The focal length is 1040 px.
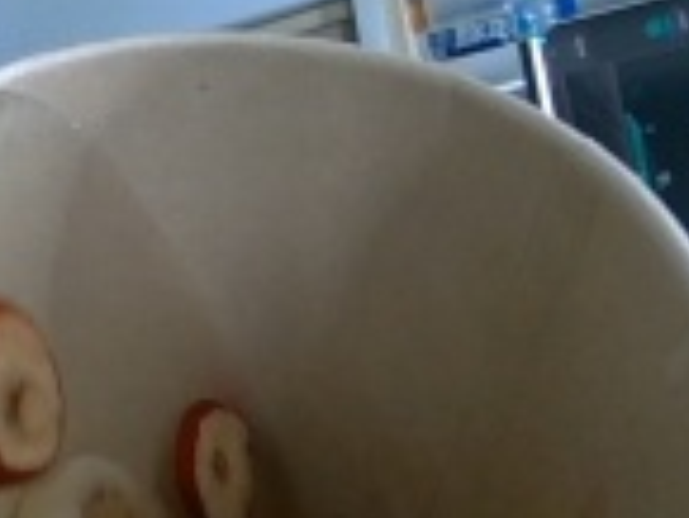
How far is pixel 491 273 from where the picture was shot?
4.14 inches

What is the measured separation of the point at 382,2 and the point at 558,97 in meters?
0.462

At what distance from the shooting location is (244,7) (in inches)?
58.59

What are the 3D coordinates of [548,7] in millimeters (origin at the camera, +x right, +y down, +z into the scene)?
(277, -356, 1563)

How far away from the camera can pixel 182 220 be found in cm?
11.5

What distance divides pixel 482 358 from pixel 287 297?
2.6 centimetres

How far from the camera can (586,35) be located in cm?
177.9

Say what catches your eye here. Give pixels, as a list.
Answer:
- paper cup (311, 434)

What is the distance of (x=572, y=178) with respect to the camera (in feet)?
0.322

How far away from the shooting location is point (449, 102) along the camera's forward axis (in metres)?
0.104

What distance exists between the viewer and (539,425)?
10.1 cm

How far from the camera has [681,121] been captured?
175.6 centimetres

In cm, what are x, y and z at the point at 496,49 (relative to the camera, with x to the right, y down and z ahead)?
(23.4, -33.9, 177.7)
